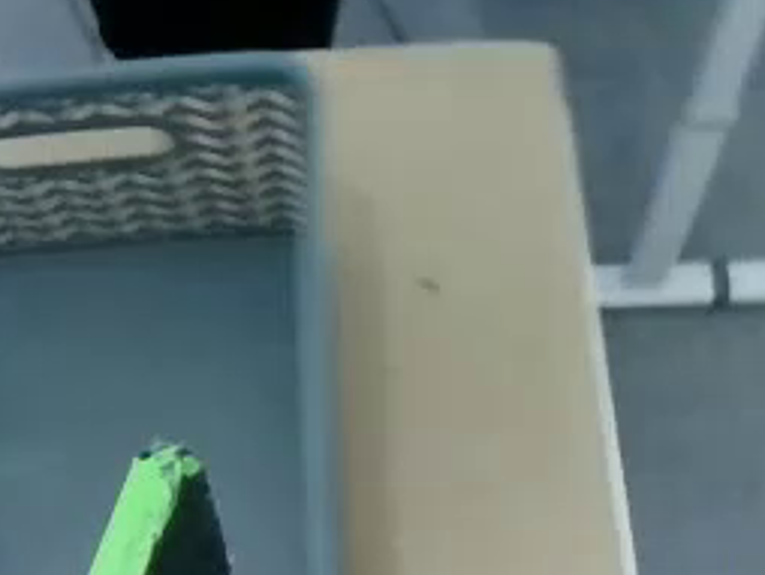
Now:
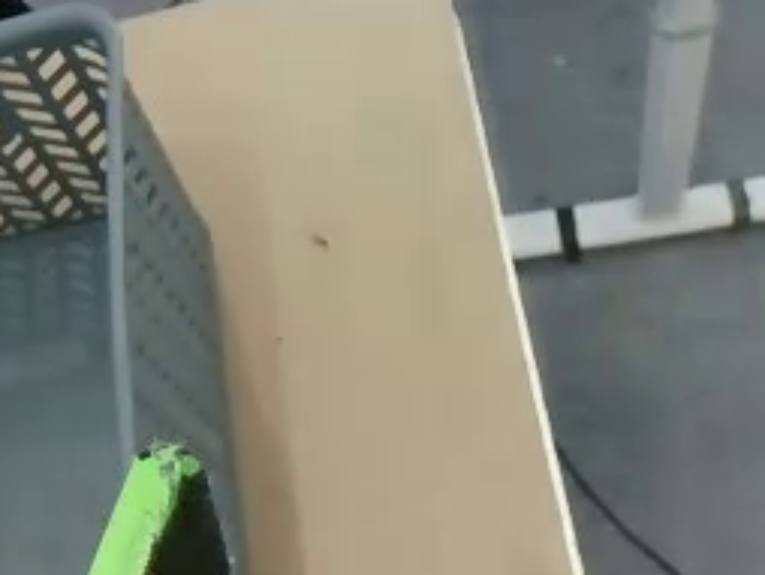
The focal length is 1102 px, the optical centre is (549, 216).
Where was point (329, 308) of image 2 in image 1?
[435, 346]
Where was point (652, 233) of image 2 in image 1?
[636, 301]
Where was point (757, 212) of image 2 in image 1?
[736, 294]
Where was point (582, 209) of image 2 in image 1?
hidden
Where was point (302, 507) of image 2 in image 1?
[398, 519]
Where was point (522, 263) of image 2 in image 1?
hidden
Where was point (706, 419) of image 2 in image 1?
[666, 484]
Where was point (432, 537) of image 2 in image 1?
[513, 556]
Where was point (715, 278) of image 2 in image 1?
[689, 352]
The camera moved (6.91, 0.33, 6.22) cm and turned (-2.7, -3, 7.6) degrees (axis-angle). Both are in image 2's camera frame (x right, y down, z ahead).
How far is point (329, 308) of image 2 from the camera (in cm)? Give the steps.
Match in image 1: (435, 346)
Lens distortion: small
Corrected for the turn = (435, 346) rotated by (2.7, 3, -7.6) degrees = (508, 303)
Disparity in x = 508 − 329 = 179 px
Pixels from centre = 508 − 549 = -41 px
Depth = (focal length × move right − pixels from centre × move ahead) ÷ disparity = (1102 × 6.91 − (-41) × 6.22) ÷ 179 = (7614.82 − (-255.02)) ÷ 179 = 7869.84 ÷ 179 = 44.0 cm
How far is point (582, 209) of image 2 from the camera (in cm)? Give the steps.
Match in image 1: hidden, so can't triangulate
Depth ≈ 142.8 cm
